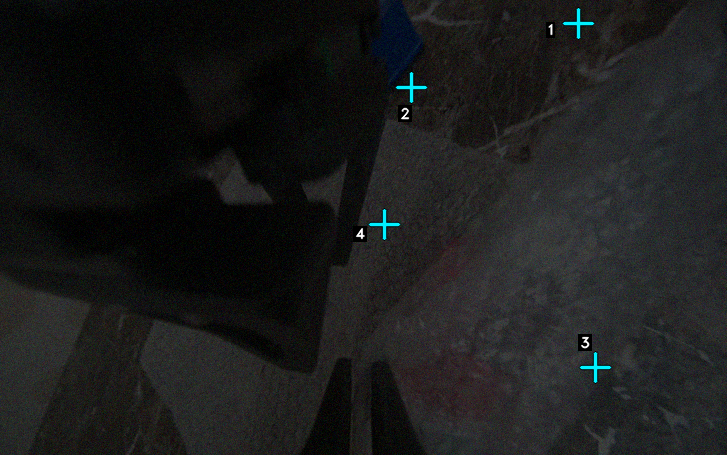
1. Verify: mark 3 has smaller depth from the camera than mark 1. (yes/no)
yes
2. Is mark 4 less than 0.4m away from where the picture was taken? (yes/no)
yes
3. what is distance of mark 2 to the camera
0.196m
